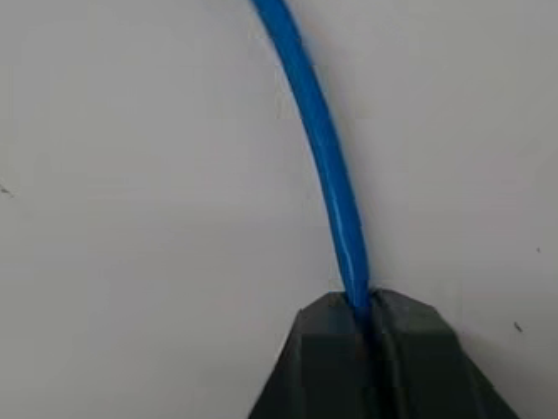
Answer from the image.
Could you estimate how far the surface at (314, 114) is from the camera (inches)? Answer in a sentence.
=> The surface at (314, 114) appears at a camera distance of 3.9 in.
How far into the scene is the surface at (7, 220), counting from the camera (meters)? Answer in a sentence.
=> Relative to the camera, the surface at (7, 220) sits at a depth of 0.112 m.
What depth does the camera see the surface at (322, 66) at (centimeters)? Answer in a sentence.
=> Looking through the camera, the surface at (322, 66) is about 10.9 cm away.
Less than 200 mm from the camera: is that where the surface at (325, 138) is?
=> Yep.
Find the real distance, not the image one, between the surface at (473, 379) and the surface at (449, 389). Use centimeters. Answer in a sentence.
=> The distance of the surface at (473, 379) from the surface at (449, 389) is about 0.3 cm.
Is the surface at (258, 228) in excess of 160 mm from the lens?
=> Nope.
